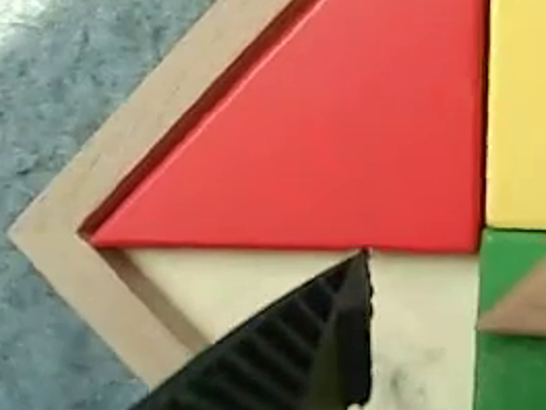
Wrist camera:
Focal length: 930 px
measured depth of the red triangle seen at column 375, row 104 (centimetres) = 15.3
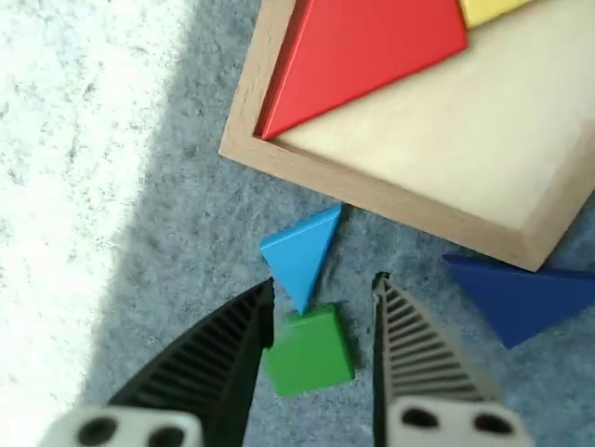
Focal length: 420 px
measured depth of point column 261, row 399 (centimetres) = 19.6
